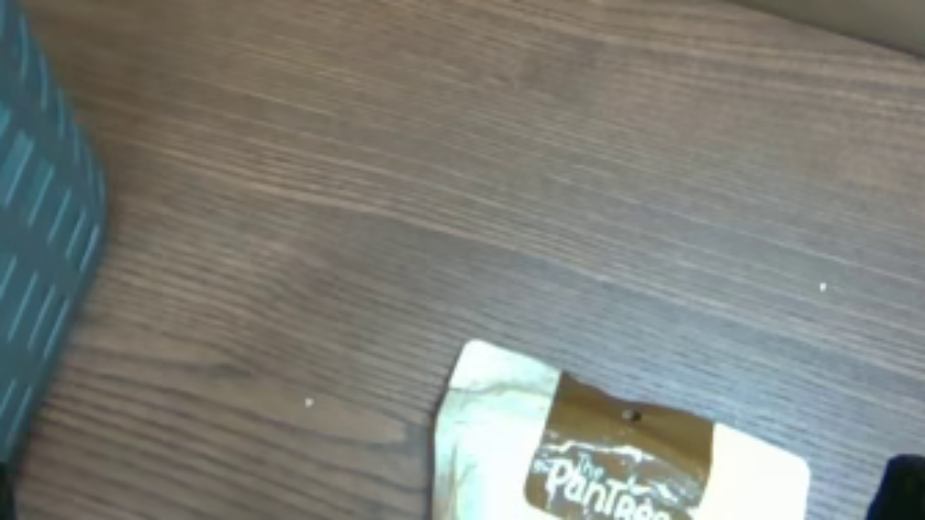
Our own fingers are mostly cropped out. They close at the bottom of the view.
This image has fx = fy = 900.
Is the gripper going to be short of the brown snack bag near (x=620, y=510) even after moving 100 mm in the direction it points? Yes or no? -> Yes.
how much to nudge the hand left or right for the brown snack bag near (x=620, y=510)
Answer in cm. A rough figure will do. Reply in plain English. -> The side offset from the fingertips to the brown snack bag near (x=620, y=510) works out to 8 cm right.
